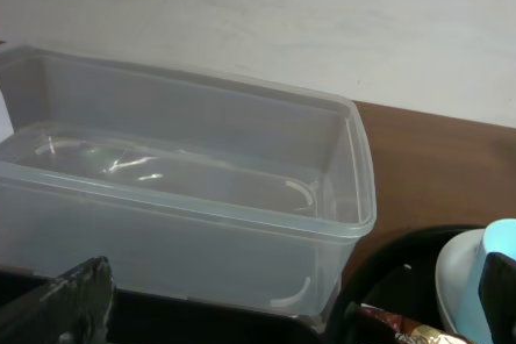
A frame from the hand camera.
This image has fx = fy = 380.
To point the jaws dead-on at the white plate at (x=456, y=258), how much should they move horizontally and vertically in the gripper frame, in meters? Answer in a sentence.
It's 0.137 m right and 0.166 m down in the gripper's frame.
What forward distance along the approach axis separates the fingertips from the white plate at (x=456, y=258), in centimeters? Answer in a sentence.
Moving straight along its axis, the tool tip reaches the level of the white plate at (x=456, y=258) after 18.2 cm.
